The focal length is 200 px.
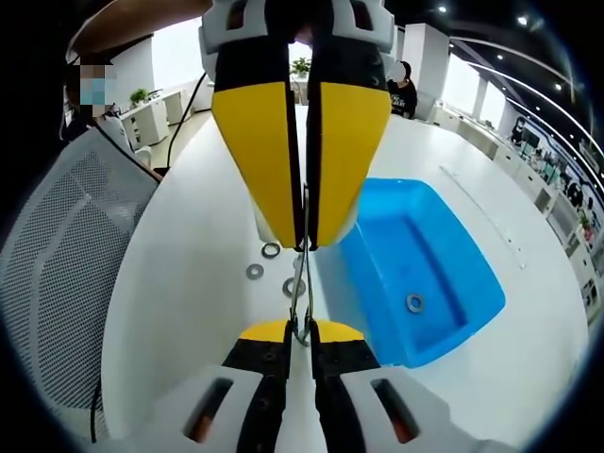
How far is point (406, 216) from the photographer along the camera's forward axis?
22.3 centimetres

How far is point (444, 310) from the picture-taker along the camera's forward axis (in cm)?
14.4

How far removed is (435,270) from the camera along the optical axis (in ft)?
0.574

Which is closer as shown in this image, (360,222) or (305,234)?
(305,234)

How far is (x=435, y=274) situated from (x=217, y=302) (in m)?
0.211

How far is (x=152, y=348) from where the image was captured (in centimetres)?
10.8

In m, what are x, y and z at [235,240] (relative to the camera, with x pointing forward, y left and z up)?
(0.195, 0.069, -0.009)

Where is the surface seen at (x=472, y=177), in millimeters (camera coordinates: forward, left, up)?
(360, -429, 136)

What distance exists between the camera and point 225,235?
19.8cm

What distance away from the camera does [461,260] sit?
0.492ft

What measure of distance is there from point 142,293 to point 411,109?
2349 mm

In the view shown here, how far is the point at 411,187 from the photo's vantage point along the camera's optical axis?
0.658 ft

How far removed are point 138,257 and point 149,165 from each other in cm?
93.7

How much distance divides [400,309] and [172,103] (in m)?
4.343

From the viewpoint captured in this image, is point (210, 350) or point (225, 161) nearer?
point (210, 350)

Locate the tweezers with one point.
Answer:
[297, 287]

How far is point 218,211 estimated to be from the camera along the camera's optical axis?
8.77 inches

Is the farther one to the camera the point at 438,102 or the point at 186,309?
the point at 438,102
